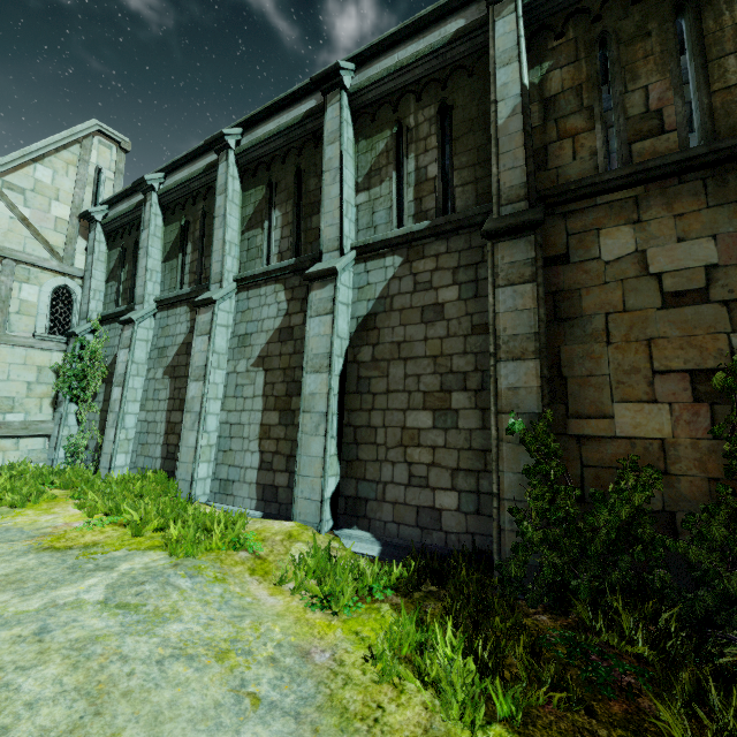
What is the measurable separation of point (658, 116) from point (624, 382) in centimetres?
398

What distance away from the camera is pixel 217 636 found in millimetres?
3516

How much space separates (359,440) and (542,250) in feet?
14.7

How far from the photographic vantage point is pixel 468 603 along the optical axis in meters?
4.34

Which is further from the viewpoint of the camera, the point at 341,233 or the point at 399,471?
the point at 341,233

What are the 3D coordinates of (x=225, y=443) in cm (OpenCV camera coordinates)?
(-340, 179, 874)

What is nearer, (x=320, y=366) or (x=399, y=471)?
(x=399, y=471)

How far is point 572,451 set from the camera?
5.13 metres

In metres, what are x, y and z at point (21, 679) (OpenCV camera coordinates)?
(-2.44, 2.19, 2.59)

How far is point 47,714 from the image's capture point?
7.84ft

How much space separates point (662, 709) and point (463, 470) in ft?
11.1

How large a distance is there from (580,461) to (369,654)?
142 inches

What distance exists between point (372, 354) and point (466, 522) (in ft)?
11.0

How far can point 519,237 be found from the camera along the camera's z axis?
5.56 m

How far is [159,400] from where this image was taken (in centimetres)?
1052

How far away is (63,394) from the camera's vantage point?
40.4 ft

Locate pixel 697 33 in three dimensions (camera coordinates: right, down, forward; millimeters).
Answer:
(4667, -4748, 5230)

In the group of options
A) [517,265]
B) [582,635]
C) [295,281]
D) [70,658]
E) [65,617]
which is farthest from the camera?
[295,281]

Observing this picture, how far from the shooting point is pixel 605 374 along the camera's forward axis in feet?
16.8

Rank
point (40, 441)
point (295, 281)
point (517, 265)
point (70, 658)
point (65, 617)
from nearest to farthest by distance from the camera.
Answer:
point (70, 658), point (65, 617), point (517, 265), point (295, 281), point (40, 441)

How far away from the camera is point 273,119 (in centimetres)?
966

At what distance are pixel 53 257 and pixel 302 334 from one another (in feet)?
37.3

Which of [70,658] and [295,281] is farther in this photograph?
[295,281]
